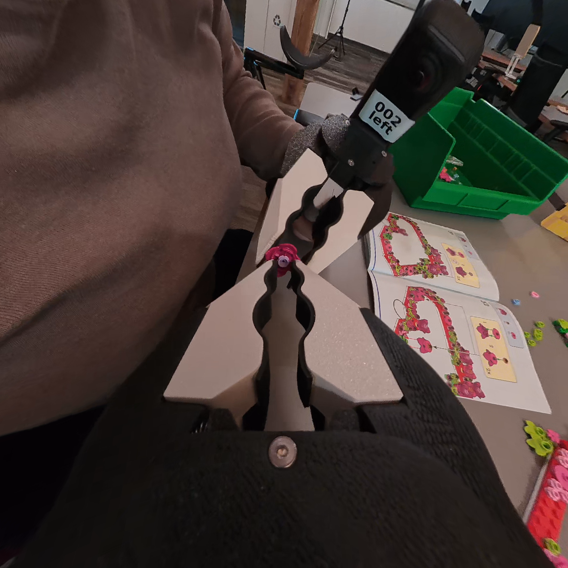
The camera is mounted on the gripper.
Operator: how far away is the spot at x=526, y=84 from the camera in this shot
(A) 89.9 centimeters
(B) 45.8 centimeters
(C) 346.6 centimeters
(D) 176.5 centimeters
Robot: D
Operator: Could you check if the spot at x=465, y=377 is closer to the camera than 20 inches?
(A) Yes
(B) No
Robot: A
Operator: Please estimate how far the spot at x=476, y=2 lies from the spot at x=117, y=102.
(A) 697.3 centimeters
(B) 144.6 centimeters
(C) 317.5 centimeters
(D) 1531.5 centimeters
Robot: A
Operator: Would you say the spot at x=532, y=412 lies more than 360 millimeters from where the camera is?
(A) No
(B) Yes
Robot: A
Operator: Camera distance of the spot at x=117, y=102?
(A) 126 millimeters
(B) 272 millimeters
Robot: A
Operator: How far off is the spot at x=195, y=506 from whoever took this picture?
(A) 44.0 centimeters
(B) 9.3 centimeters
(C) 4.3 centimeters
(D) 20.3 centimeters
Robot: C
